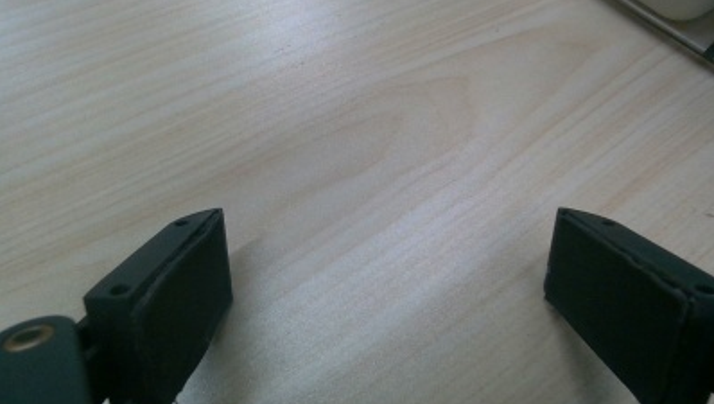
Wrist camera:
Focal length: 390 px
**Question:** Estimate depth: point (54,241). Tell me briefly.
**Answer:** Roughly 0.111 meters from the viewpoint.

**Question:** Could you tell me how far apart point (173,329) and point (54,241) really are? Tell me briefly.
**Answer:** Roughly 0.072 meters.

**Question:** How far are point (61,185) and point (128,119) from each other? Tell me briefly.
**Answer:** approx 0.030 meters

